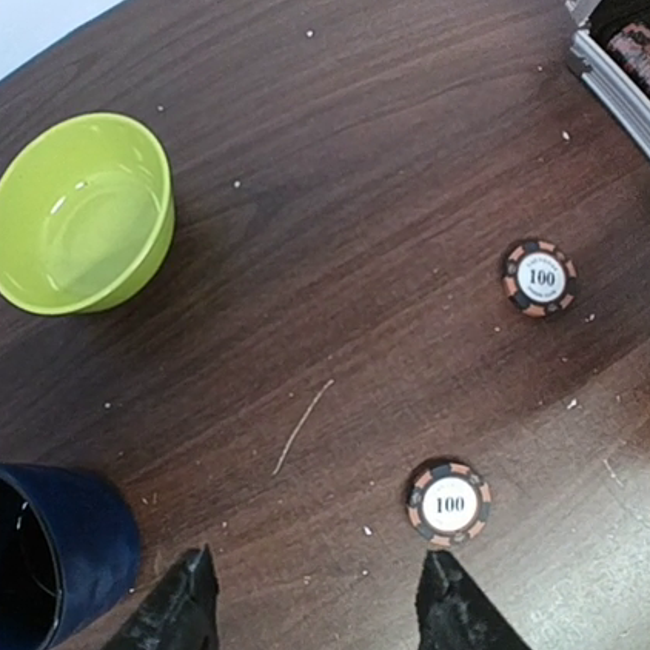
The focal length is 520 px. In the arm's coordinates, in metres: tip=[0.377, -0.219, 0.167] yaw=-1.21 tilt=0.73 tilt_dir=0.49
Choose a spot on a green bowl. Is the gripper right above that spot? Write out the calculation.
Green bowl: at (79, 216)
Spot straight below the gripper: (351, 510)
Gap right in the picture ~ -0.158 m
Gap up in the picture ~ 0.158 m
Picture right, in the arm's axes = (cos(yaw), sin(yaw)) = (cos(-1.21), sin(-1.21)) = (0.353, -0.936)
Picture up, in the arm's axes = (-sin(yaw), cos(yaw)) = (0.936, 0.353)
Move = gap right * picture right + gap up * picture up = -0.158 * (0.353, -0.936) + 0.158 * (0.936, 0.353) = (0.092, 0.204) m
New position = tip + move = (0.377, -0.219) + (0.092, 0.204) = (0.469, -0.015) m
Distance to move = sqrt(0.092**2 + 0.204**2) = 0.224 m
Lined up (within 0.02 m)? 0.224 >= 0.02, so no
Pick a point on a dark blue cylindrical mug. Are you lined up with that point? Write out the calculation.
Dark blue cylindrical mug: at (25, 547)
Spot straight below the gripper: (351, 510)
Gap right in the picture ~ -0.178 m
Gap up in the picture ~ -0.035 m
Picture right, in the arm's axes = (cos(yaw), sin(yaw)) = (cos(-1.21), sin(-1.21)) = (0.353, -0.936)
Picture up, in the arm's axes = (-sin(yaw), cos(yaw)) = (0.936, 0.353)
Move = gap right * picture right + gap up * picture up = -0.178 * (0.353, -0.936) + (-0.035) * (0.936, 0.353) = (-0.096, 0.154) m
New position = tip + move = (0.377, -0.219) + (-0.096, 0.154) = (0.281, -0.065) m
Distance to move = sqrt((-0.096)**2 + 0.154**2) = 0.181 m
Lined up (within 0.02 m)? 0.181 >= 0.02, so no
